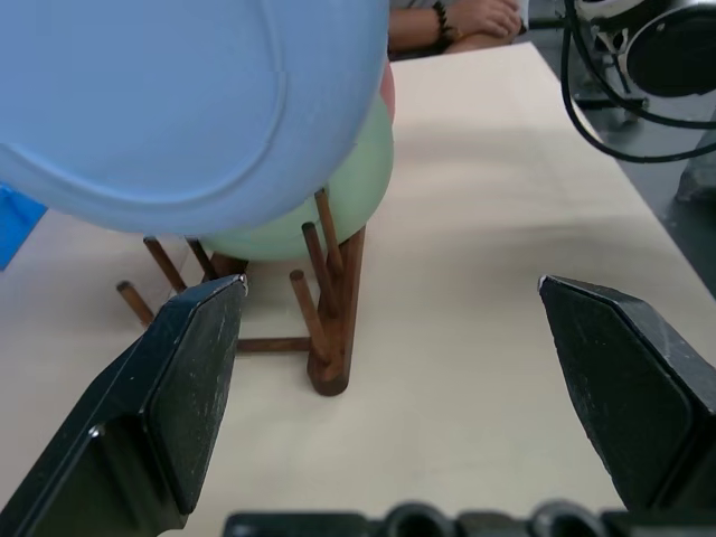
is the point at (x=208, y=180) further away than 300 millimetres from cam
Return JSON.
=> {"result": false}
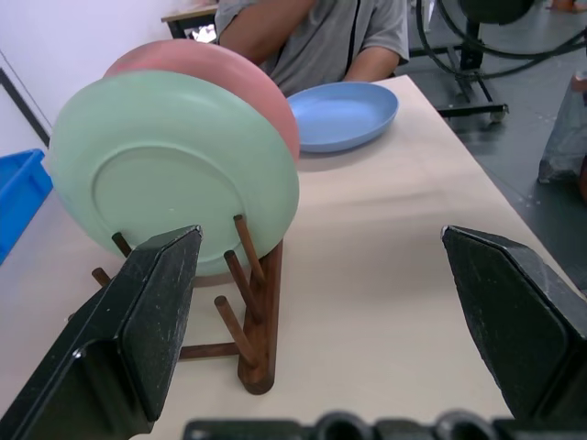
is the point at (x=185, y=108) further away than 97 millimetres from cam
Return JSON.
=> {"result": true}
